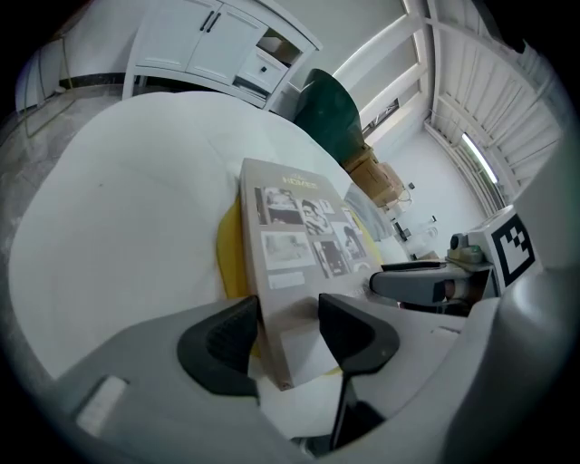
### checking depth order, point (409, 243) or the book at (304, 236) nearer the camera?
The book at (304, 236).

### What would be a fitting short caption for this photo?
Gripper reaching for a boxed item

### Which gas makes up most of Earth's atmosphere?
Nitrogen

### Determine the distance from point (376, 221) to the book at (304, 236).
460 millimetres.

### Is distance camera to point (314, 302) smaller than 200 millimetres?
Yes.

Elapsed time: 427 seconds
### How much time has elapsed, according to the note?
427 seconds

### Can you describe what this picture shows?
A gripper with dark fingertips is positioned around a grey, book-like box with photos on its cover, lying over something yellow on a white surface, with a white cabinet and a dark green object in the background.

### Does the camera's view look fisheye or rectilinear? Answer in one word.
Fisheye

